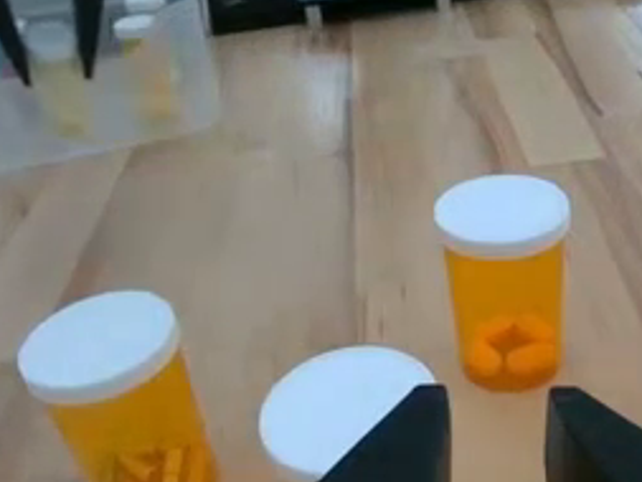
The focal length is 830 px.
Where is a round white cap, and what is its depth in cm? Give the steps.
Location: (498, 211)
Endpoints: (435, 216), (569, 216)
Apparent span = 569 - 435 = 134 px
Actual span ≈ 4.4 cm
Distance = focal length × actual span / apparent span = 830 × 4.4 / 134 = 27.3 cm
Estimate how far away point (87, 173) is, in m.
0.496
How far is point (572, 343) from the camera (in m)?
0.316
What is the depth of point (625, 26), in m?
0.611
